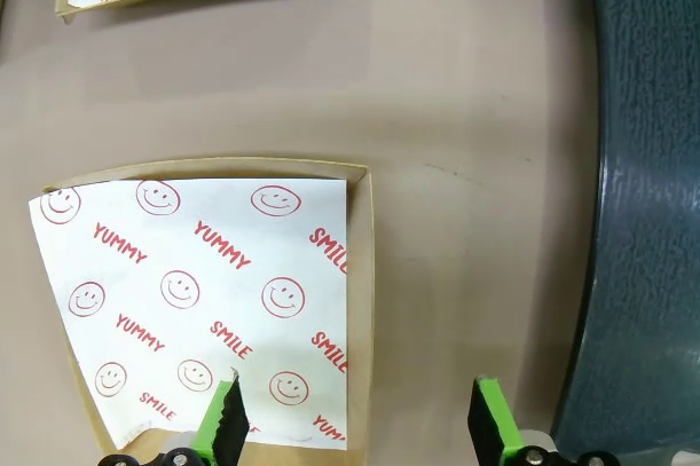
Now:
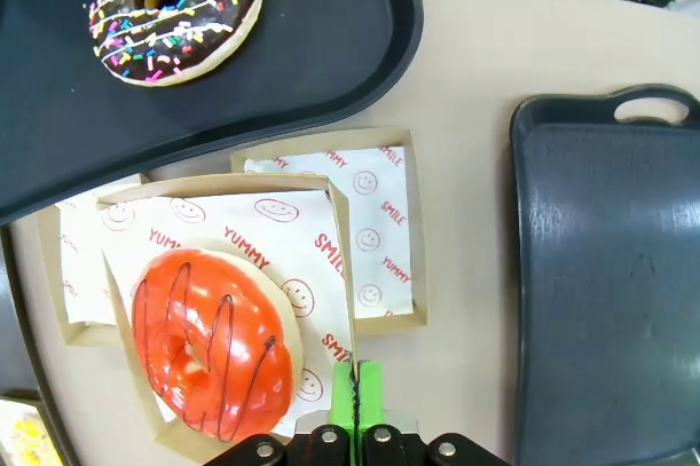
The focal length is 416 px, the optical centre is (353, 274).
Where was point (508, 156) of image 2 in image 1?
out of view
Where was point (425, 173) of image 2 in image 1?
out of view
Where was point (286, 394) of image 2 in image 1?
out of view
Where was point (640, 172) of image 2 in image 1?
out of view
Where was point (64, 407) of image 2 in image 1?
out of view
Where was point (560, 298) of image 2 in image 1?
[658, 24]
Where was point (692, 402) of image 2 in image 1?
out of view
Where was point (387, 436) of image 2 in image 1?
on the gripper
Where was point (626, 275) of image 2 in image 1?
out of view
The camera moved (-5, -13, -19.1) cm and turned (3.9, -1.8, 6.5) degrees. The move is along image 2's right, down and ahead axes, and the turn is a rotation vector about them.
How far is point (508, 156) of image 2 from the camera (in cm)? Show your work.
Match in image 1: out of view, so can't triangulate
Depth by eye ≈ 28.8 cm
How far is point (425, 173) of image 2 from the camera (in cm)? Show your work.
Match in image 1: out of view, so can't triangulate
Depth by eye ≈ 29.7 cm
